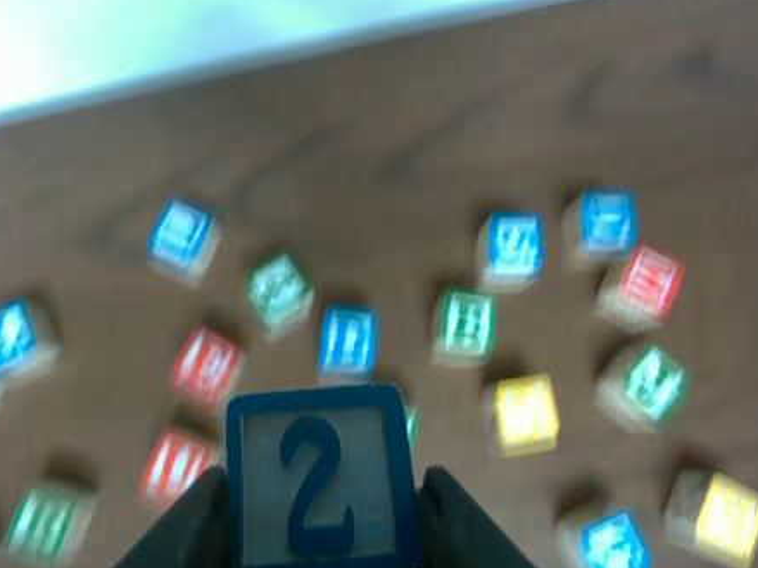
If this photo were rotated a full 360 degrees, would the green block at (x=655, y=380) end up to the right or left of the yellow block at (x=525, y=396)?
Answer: Right.
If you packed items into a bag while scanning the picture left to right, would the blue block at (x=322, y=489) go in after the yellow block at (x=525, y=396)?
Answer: No.
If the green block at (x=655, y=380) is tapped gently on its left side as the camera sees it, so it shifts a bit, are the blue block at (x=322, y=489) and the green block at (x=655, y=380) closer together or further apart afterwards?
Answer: Further apart.
